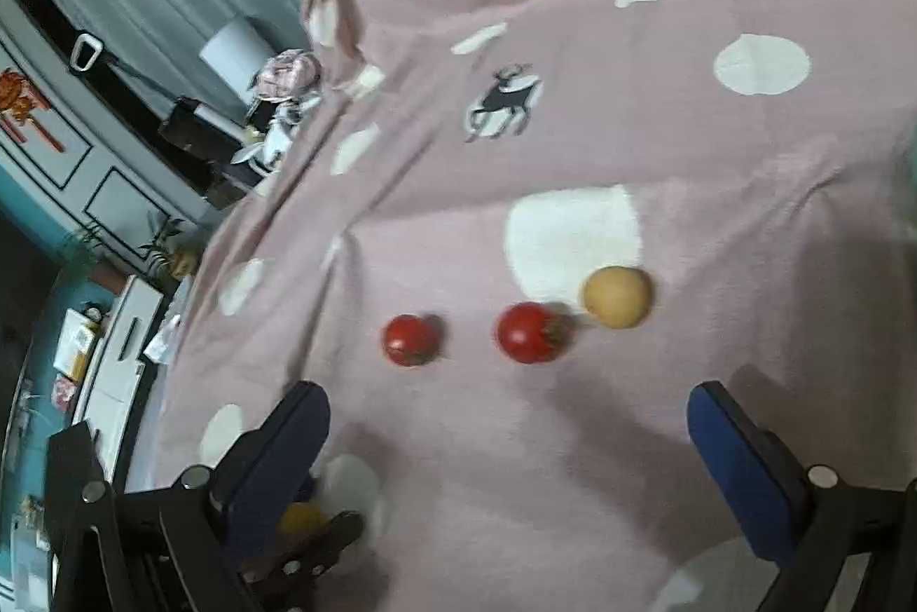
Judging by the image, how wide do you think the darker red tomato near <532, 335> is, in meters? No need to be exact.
Close to 0.03 m.
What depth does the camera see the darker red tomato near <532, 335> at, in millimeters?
I'd say 179 mm.
